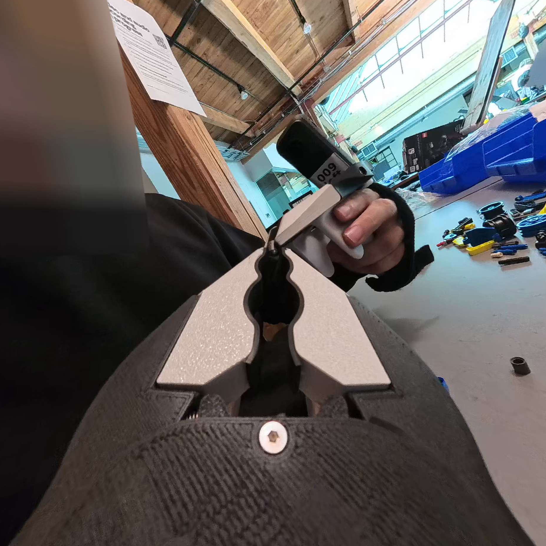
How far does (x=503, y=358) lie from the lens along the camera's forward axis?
0.166 metres

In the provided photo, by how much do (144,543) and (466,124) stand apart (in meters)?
1.642

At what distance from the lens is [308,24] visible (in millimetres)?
3294

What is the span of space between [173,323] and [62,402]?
177mm

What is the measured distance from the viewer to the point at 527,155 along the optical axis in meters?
0.521

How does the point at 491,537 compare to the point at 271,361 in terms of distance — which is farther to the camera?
the point at 271,361

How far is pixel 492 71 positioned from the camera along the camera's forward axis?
927mm

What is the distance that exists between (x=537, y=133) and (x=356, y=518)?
58.5cm

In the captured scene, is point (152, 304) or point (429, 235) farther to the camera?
point (429, 235)

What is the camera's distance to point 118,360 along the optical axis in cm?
22.2

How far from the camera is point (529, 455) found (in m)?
0.115

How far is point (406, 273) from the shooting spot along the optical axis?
228 mm

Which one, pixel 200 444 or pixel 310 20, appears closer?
pixel 200 444

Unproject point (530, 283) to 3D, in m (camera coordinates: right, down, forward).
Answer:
(0.235, 0.010, 0.216)

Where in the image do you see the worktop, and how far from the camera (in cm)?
(468, 331), 20.5 cm

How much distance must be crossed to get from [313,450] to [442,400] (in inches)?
1.46

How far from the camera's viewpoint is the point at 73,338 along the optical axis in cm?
21.1

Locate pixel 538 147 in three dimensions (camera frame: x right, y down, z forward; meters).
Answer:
(0.424, -0.199, 0.378)
